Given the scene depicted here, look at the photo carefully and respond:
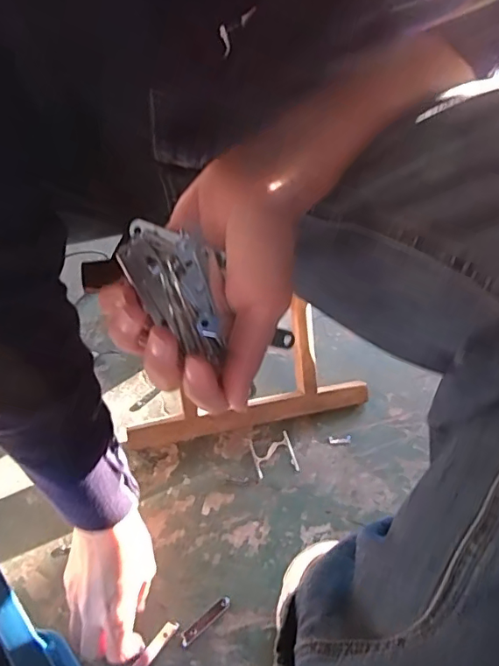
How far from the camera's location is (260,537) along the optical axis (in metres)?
0.529

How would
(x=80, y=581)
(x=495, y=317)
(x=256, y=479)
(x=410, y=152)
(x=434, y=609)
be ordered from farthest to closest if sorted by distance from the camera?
1. (x=256, y=479)
2. (x=80, y=581)
3. (x=434, y=609)
4. (x=410, y=152)
5. (x=495, y=317)

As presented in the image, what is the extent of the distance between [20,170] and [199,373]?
135 mm

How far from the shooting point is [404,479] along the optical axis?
1.908ft

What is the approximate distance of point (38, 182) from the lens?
10.04 inches

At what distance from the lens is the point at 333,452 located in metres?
0.594

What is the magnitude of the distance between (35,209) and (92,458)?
173 millimetres

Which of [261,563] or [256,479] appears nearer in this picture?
[261,563]

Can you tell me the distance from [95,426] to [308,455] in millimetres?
312

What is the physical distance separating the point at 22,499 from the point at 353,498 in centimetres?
36.0

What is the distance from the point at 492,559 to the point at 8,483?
1.662 feet

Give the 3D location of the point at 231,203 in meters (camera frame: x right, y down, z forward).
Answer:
(-0.008, -0.060, 0.232)

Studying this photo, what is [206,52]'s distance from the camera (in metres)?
0.279

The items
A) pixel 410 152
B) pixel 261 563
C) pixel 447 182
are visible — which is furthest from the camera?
pixel 261 563

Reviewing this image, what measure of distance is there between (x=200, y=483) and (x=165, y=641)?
15.4cm

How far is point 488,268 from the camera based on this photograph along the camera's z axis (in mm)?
186

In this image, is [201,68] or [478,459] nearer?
[478,459]

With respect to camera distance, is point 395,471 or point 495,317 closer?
point 495,317

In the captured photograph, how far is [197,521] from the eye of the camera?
53.7cm

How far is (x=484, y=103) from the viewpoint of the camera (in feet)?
0.687

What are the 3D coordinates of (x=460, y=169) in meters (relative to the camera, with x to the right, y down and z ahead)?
(0.085, -0.066, 0.201)

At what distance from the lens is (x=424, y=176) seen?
0.706 feet

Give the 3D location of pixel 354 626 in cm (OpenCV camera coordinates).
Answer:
(6.6, 18.3, 31.6)
